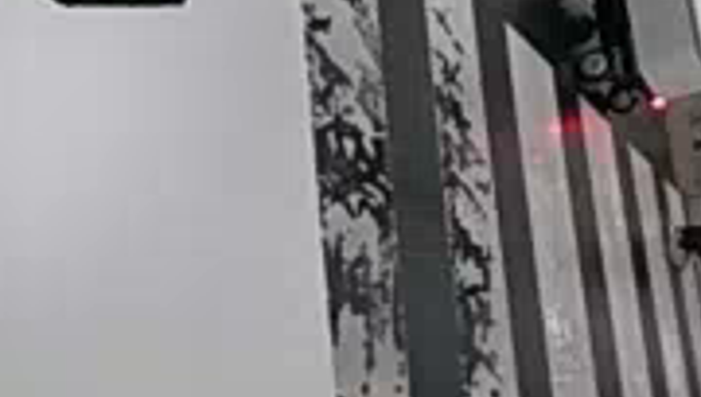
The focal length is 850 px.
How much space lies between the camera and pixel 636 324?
4322 mm

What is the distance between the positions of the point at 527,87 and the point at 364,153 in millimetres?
1561

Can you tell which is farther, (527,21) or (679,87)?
(679,87)

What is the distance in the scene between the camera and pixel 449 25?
9.990 feet

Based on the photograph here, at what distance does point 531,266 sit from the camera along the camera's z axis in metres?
3.202

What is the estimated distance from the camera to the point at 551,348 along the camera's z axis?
124.93 inches

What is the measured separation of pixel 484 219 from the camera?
290.5cm

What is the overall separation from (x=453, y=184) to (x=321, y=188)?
0.772 m

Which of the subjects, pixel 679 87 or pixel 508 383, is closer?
pixel 508 383

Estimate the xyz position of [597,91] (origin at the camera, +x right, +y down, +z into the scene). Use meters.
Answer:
(1.379, -0.599, 4.580)

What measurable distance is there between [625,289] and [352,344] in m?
2.633

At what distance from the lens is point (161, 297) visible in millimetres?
551

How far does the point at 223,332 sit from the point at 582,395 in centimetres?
305.5

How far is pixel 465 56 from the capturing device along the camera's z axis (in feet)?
10.182

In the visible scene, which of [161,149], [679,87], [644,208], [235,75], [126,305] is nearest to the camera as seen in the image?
[126,305]

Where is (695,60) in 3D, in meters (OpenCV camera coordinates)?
(1.765, -0.715, 4.134)

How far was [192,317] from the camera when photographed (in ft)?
1.864

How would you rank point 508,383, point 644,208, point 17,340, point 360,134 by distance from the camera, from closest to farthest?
point 17,340
point 360,134
point 508,383
point 644,208

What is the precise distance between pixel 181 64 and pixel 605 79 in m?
4.067

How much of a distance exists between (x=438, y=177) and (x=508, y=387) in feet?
2.450

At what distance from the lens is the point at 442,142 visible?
108.53 inches

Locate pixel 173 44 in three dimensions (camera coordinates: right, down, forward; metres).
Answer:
(-0.118, -0.106, 0.618)

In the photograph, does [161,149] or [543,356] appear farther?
[543,356]
